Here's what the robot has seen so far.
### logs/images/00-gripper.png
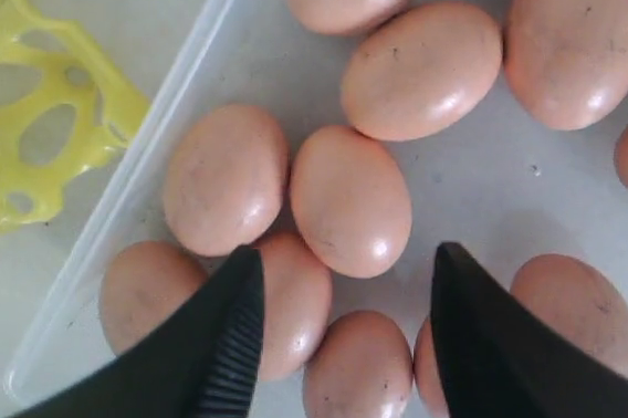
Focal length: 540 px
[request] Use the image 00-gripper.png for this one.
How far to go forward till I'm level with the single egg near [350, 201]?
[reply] 5.5 cm
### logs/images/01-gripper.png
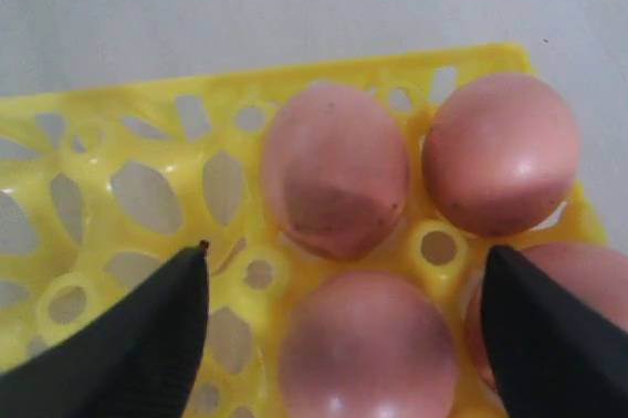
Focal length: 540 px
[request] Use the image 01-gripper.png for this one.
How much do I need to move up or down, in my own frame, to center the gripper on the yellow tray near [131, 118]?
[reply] up 1.4 cm
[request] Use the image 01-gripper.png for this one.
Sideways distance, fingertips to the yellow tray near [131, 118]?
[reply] left 7.3 cm
